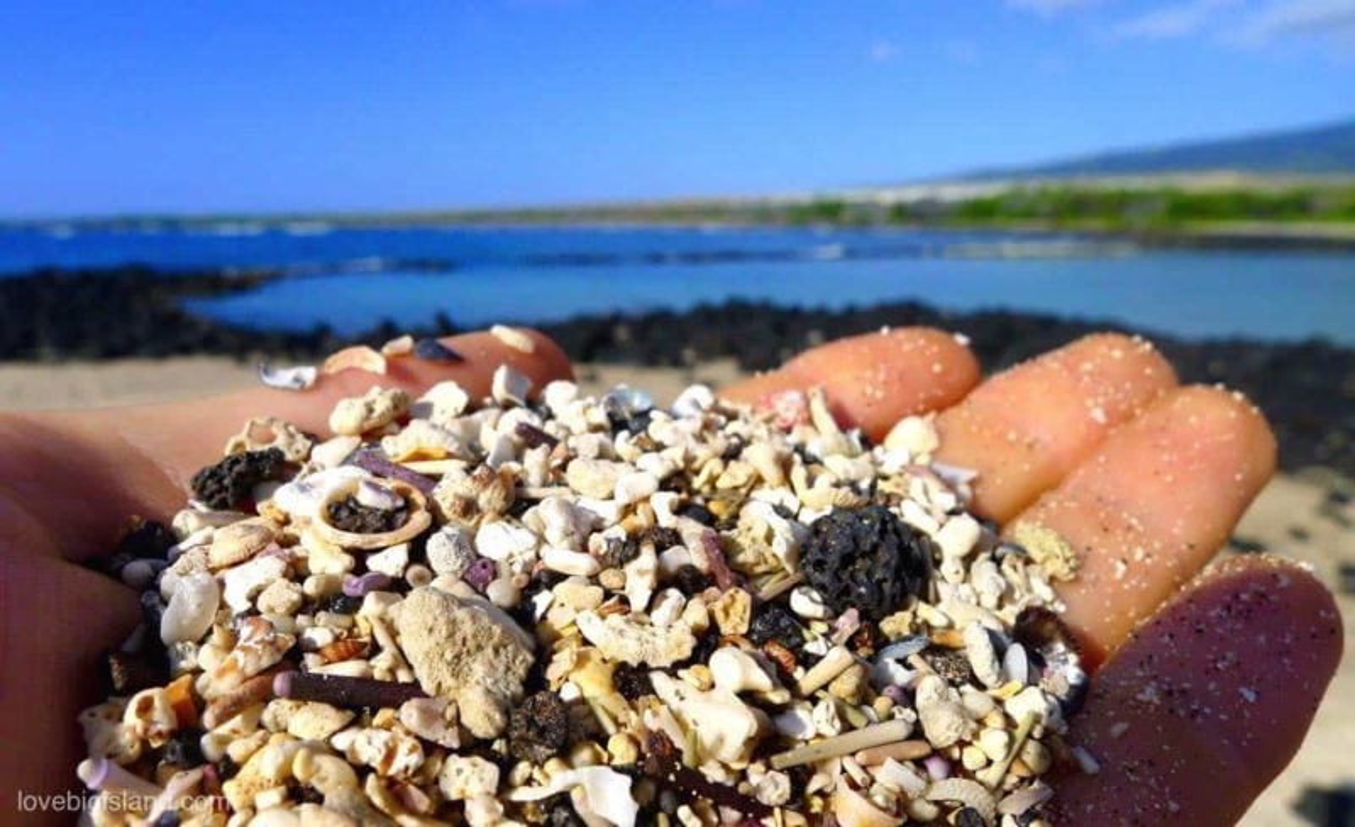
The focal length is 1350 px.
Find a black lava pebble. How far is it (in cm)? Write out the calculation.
Location: (866, 560)
Edges: (805, 551), (930, 570)
Apparent span = √((930 − 805)² + (570 − 551)²) = 126 px
True span ≈ 1.5 cm
Distance = focal length × true span ÷ apparent span = 1350 × 1.5 ÷ 126 = 16.1 cm
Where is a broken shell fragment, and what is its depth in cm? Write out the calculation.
Location: (375, 539)
Edges: (314, 522), (429, 512)
Apparent span = √((429 − 314)² + (522 − 512)²) = 115 px
True span ≈ 1.3 cm
Distance = focal length × true span ÷ apparent span = 1350 × 1.3 ÷ 115 = 15.3 cm
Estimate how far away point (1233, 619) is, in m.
0.17
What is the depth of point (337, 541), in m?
0.15
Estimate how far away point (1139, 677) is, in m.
0.16
